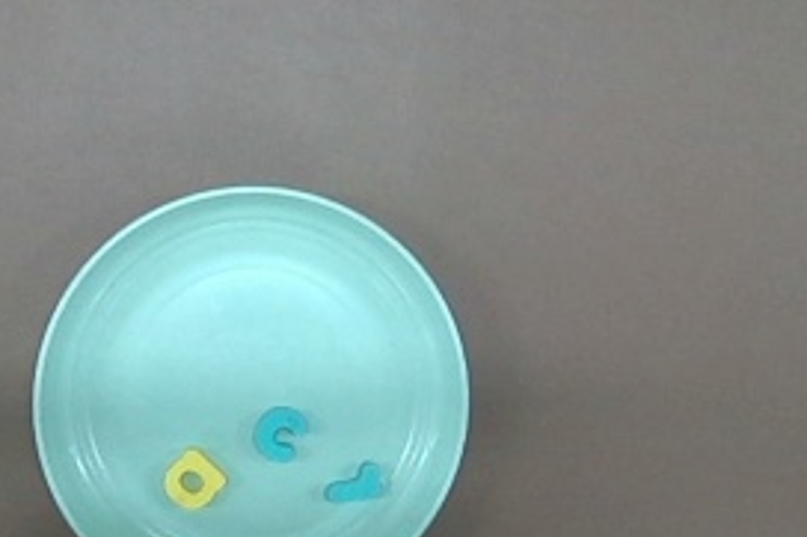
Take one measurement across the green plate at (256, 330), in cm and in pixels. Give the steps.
Real span ≈ 19.8 cm
Edges: (34, 403), (467, 403)
Apparent span = 467 − 34 = 433 px
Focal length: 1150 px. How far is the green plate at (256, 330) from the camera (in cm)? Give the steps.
Depth = focal length × real span ÷ apparent span = 1150 × 19.8 ÷ 433 = 52.6 cm
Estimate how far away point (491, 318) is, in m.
0.558
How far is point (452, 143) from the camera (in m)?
0.556
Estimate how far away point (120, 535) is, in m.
0.527
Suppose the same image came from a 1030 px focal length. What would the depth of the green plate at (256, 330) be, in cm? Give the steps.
Depth = focal length × real span ÷ apparent span = 1030 × 19.8 ÷ 433 = 47.1 cm
